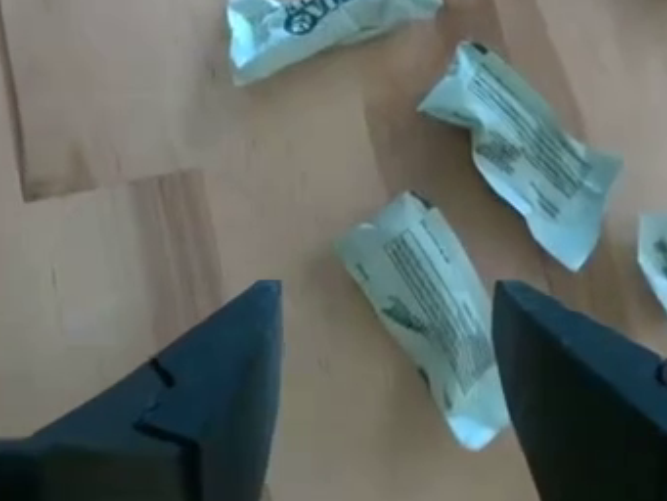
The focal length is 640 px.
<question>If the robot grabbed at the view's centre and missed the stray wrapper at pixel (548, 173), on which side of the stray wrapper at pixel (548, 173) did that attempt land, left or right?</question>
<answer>left</answer>
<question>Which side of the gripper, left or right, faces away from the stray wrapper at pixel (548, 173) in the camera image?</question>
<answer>left</answer>
